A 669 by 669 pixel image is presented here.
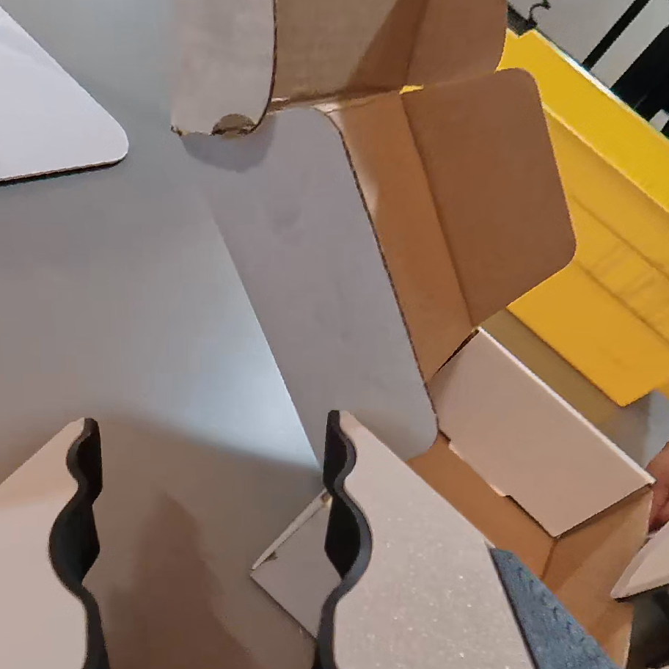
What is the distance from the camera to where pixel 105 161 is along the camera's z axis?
1.044ft

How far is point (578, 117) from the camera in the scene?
597 millimetres

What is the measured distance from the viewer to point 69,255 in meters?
0.258

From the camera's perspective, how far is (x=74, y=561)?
8.4 centimetres

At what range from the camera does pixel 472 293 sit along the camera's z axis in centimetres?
27.8

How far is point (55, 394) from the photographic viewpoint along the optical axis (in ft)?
0.662

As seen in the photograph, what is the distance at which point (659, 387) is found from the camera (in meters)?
0.449

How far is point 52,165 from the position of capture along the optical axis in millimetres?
290

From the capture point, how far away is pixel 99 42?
41.0 cm
